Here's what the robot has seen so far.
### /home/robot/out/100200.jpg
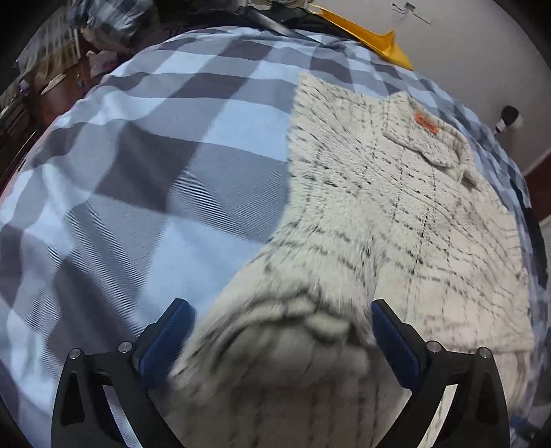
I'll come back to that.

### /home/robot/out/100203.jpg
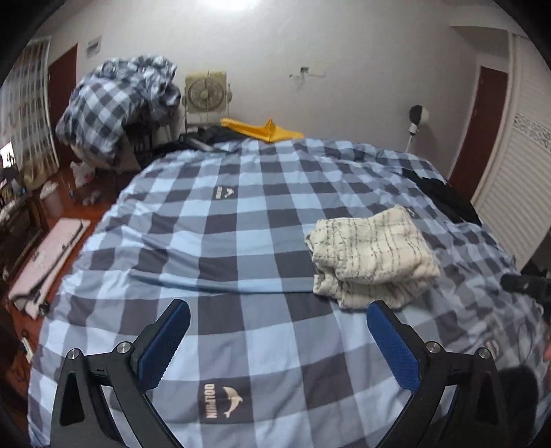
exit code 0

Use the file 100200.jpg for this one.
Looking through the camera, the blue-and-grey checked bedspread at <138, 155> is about 14 centimeters away.
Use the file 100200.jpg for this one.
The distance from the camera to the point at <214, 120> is 17 centimeters.
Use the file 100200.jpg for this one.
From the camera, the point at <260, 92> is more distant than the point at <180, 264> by 9 centimeters.
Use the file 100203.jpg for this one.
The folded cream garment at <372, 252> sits 35 centimeters from the camera.
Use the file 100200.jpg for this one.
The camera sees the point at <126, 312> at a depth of 10 centimeters.
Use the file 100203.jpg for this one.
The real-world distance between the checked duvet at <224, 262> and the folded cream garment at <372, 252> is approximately 29 centimeters.
